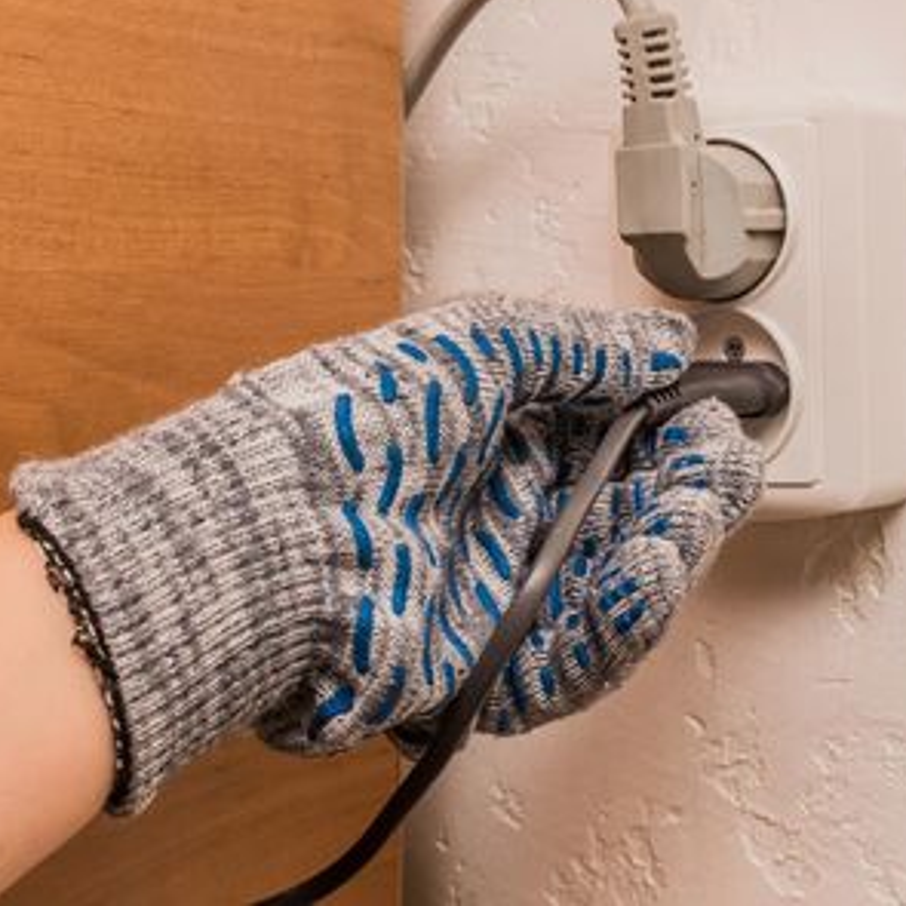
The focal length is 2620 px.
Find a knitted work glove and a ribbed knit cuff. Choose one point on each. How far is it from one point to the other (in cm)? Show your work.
Knitted work glove: pixel (382, 532), depth ~ 59.3 cm
Ribbed knit cuff: pixel (188, 575), depth ~ 56.4 cm
Offset across the image ~ 4.1 cm
Depth offset = 59.3 - 56.4 = 2.9 cm
Straight-line distance = sqrt(offset across the image**2 + depth offset**2) = sqrt(4.1**2 + 2.9**2) = 5.0 cm
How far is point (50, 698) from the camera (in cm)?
56.0
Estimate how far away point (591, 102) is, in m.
0.752
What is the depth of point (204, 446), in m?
0.576
